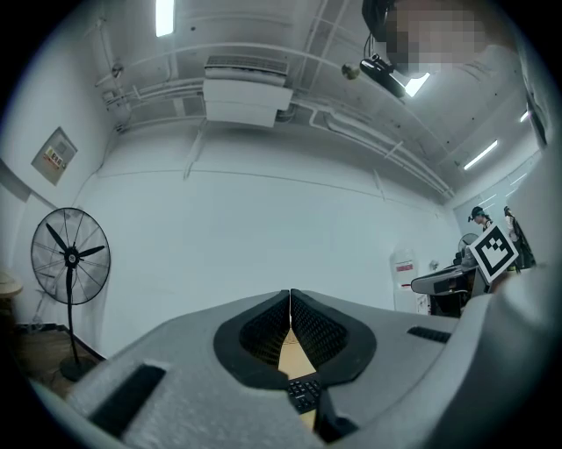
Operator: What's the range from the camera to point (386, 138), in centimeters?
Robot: 140.2
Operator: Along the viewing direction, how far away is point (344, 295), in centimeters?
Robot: 105.1
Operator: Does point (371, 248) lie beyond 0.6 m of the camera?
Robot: Yes
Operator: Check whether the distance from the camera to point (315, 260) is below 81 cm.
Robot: No
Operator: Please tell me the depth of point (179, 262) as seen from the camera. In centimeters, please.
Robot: 84.3
